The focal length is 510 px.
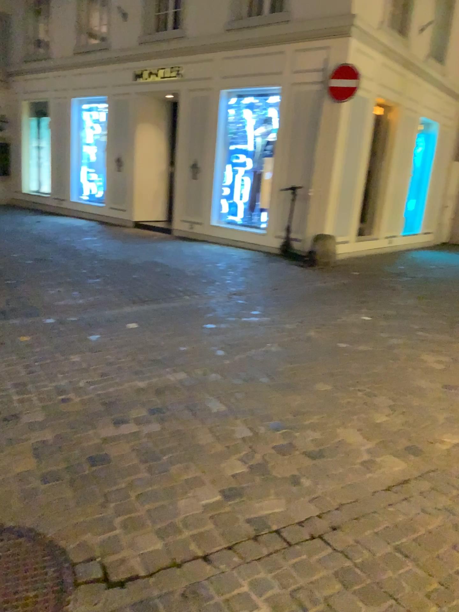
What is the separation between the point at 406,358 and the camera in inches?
159

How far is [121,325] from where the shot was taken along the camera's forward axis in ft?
14.3

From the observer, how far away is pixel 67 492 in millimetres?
2127

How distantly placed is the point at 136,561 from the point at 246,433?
3.40ft

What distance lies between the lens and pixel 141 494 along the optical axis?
2.14m

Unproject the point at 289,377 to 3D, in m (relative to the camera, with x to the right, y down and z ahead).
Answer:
(0.42, 0.54, 3.50)

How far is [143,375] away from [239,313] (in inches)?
70.3

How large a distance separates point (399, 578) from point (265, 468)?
0.78 m

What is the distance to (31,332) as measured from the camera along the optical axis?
4016mm

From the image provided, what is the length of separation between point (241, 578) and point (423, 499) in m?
0.98

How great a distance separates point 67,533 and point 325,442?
1.36 meters

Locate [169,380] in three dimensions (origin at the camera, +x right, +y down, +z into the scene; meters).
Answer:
(-0.38, 0.53, 3.30)

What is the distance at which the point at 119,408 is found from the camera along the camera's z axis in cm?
285

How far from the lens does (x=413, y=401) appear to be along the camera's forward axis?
3.28 metres

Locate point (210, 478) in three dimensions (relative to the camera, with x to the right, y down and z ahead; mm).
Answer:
(-82, 810, 2301)

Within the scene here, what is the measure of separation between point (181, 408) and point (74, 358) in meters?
1.02

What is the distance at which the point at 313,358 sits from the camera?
153 inches

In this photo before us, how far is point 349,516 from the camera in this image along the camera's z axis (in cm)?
211

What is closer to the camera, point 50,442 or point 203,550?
point 203,550
